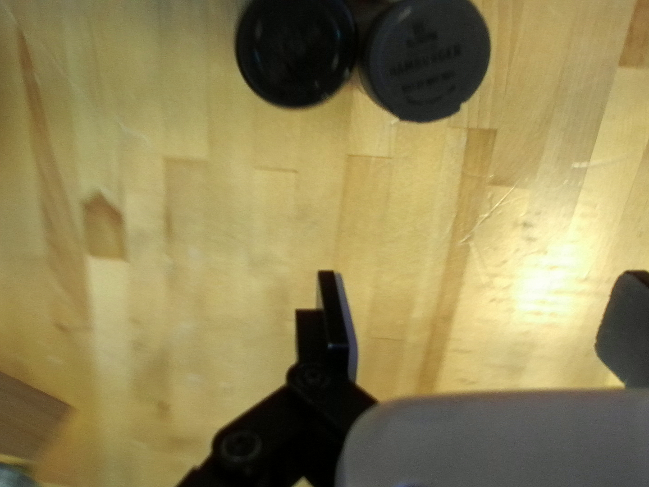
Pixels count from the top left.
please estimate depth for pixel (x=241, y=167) Relative to the camera, pixel (x=241, y=167) sits at a depth of 29.2 cm.
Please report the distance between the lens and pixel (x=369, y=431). The camera is separated from pixel (x=369, y=431) by 7.7 cm.
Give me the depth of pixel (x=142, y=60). Pixel (x=142, y=60) sits 26.9 cm from the camera.
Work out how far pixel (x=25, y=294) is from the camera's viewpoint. The depth of pixel (x=25, y=294) is 32.2 cm.
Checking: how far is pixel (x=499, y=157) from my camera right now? The distance from the camera to pixel (x=499, y=157) is 29.3 cm.
